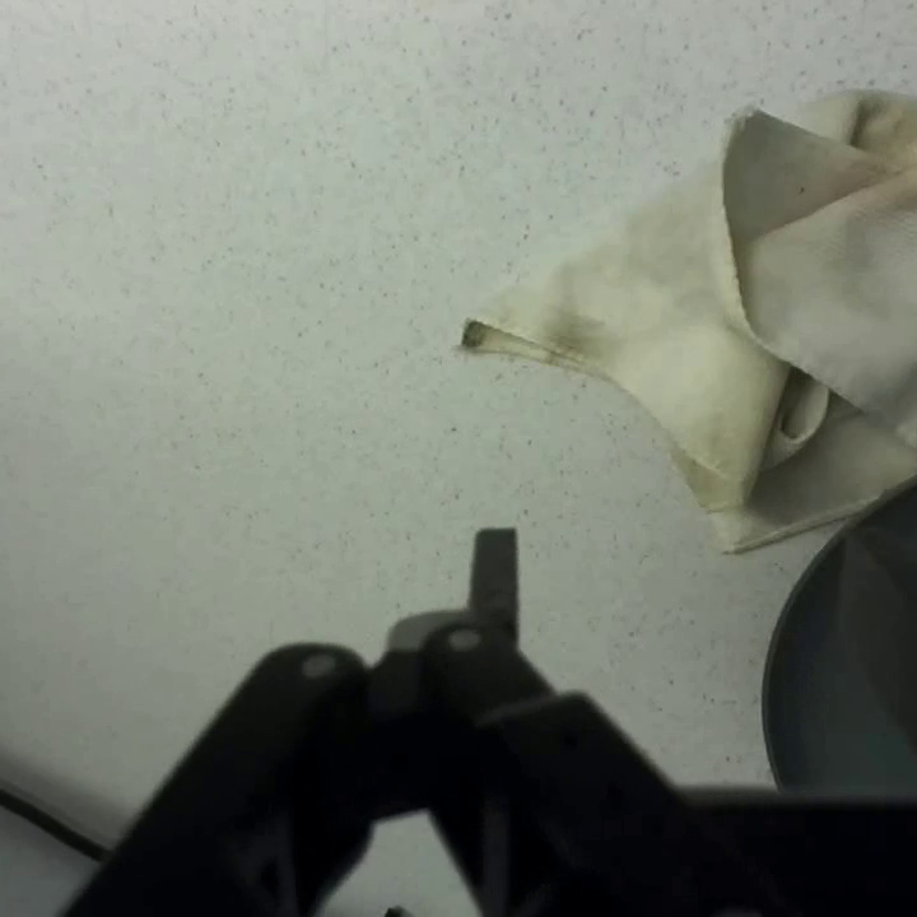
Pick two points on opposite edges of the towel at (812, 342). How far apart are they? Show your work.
True size: about 14.7 cm
Opposite edges: (687, 177), (912, 475)
Apparent size = sqrt((912 - 687)^2 + (475 - 177)^2) = 373 px
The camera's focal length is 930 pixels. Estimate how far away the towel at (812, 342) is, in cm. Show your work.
Depth = focal length * true size / apparent size = 930 * 14.7 / 373 = 36.7 cm
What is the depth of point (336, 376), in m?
0.458
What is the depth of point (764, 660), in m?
0.419
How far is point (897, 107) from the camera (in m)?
0.331
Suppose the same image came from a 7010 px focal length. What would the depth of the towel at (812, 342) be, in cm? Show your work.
Depth = focal length * true size / apparent size = 7010 * 14.7 / 373 = 276.3 cm
